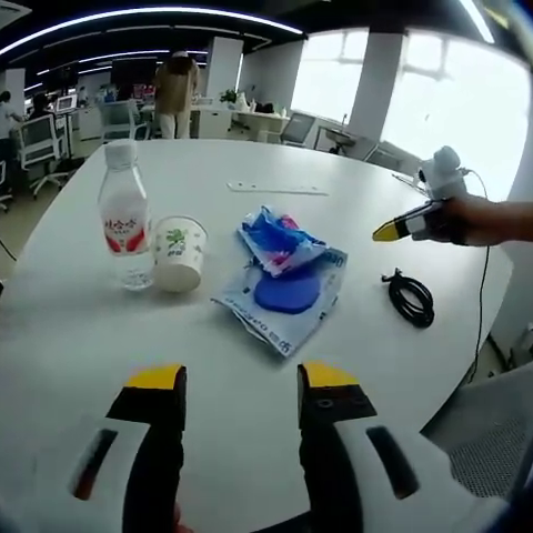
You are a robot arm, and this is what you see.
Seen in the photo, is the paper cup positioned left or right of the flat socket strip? left
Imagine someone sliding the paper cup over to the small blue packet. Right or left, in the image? right
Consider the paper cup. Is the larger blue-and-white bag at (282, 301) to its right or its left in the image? right
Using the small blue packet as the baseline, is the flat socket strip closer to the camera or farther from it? farther
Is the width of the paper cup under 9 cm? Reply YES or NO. YES
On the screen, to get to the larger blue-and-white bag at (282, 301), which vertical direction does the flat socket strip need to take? down
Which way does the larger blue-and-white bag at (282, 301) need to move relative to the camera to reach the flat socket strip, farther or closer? farther
